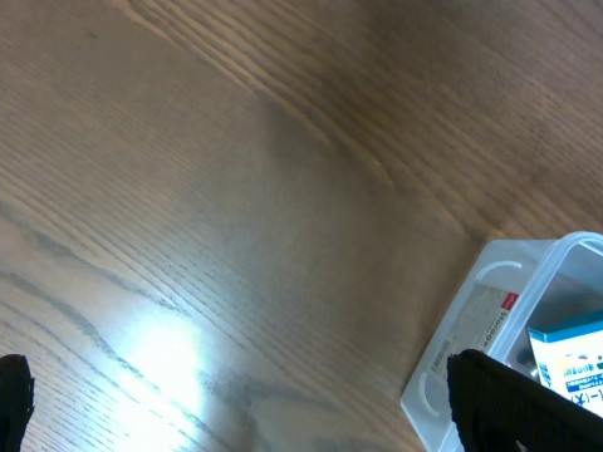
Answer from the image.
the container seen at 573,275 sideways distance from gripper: Right 26.6 cm.
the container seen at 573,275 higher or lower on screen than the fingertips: Higher.
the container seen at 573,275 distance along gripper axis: 21.4 cm.
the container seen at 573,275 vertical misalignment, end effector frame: Down 11.2 cm.
